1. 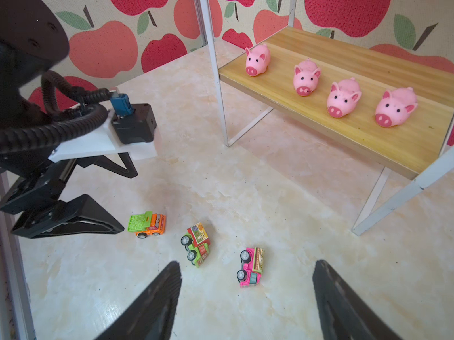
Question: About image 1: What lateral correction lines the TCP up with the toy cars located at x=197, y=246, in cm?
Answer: Best guess: 6.9 centimetres left.

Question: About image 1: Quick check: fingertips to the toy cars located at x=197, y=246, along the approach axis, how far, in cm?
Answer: Estimated 13.6 centimetres.

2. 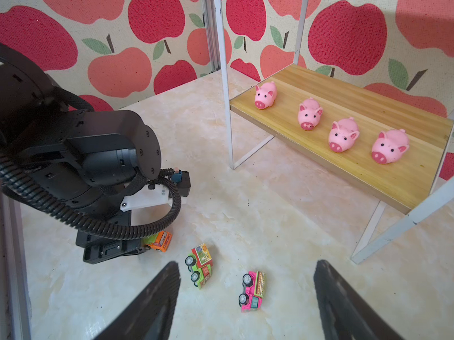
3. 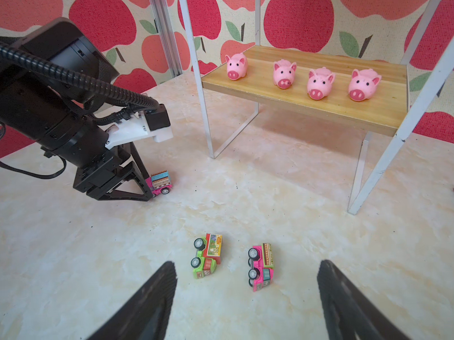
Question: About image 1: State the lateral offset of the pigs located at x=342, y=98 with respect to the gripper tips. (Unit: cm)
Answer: Should be 10.8 centimetres right.

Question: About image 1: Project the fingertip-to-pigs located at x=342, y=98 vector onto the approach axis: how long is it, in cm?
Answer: It's 15.2 centimetres.

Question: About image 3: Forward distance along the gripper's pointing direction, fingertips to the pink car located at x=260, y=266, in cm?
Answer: The pink car located at x=260, y=266 is 9.8 centimetres ahead.

